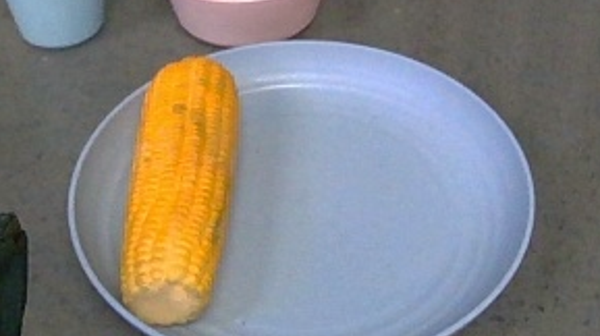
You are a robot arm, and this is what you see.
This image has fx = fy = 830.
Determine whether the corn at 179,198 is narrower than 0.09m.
yes
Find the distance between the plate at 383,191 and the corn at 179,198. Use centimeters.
11.4
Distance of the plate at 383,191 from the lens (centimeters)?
42.7
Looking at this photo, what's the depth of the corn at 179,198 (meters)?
0.366
